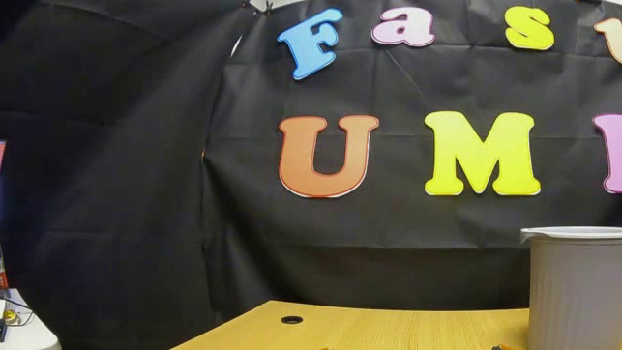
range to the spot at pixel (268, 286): 83.8cm
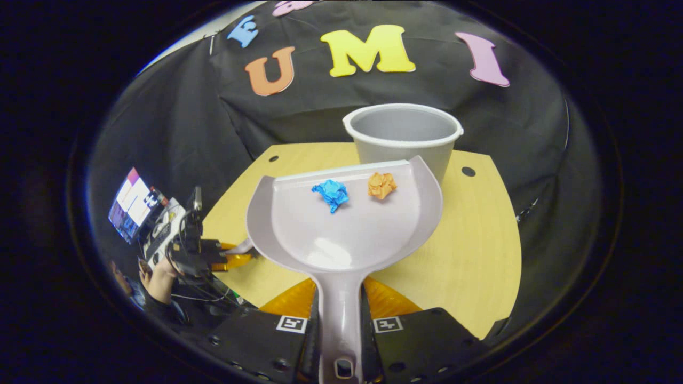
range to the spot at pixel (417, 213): 16.2cm
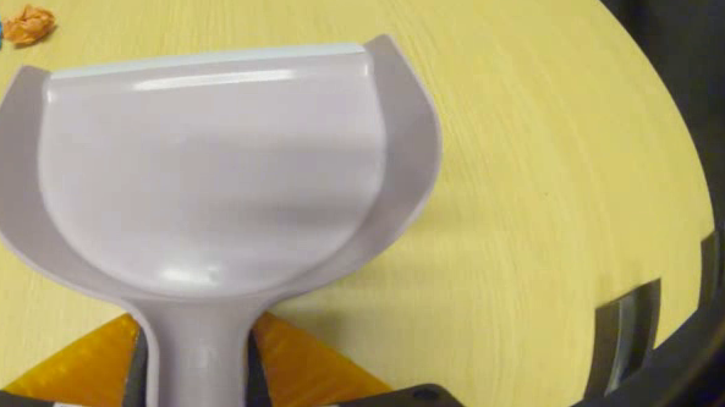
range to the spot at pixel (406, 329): 16.1cm
